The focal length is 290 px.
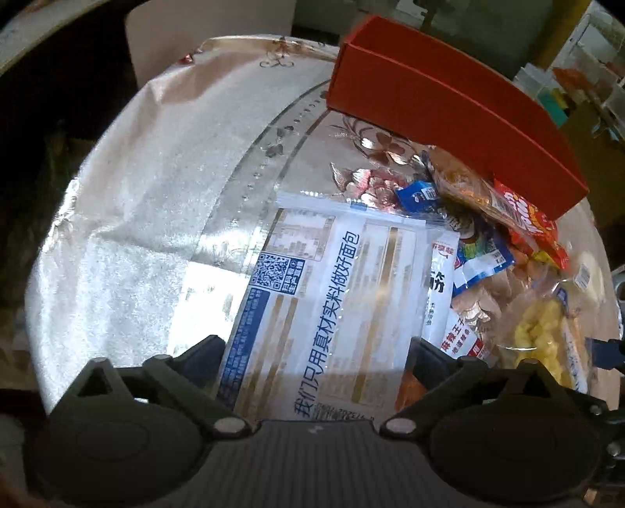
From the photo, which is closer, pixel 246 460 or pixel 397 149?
pixel 246 460

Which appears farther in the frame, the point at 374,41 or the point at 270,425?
the point at 374,41

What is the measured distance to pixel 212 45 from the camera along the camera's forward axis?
242 mm

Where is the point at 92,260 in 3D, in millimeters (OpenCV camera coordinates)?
(-143, -7, 147)

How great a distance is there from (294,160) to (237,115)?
7.3 centimetres

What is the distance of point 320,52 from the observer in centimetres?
28.3

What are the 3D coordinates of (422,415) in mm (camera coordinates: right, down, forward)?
(27, 37, 64)

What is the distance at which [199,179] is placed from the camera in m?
0.186

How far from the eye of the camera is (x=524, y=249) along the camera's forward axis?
0.716ft

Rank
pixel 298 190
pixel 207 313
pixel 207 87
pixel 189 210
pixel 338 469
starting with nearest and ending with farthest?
pixel 338 469
pixel 207 313
pixel 189 210
pixel 298 190
pixel 207 87

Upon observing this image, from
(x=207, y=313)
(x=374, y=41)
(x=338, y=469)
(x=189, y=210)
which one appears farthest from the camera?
(x=374, y=41)

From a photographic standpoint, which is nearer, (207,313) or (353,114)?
(207,313)

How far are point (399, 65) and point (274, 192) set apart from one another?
0.478 ft

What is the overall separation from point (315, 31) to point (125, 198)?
88.5cm

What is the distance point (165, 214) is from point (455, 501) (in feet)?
0.657

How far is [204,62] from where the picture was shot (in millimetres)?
210

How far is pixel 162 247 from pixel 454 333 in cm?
19.3

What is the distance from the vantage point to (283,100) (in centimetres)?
23.7

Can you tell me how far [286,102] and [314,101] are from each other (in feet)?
0.092

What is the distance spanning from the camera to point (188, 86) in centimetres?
20.7

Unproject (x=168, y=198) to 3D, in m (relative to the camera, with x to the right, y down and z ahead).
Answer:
(-0.099, -0.049, 0.176)

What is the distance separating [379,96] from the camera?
21.4 cm

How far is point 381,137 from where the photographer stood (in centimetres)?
23.9
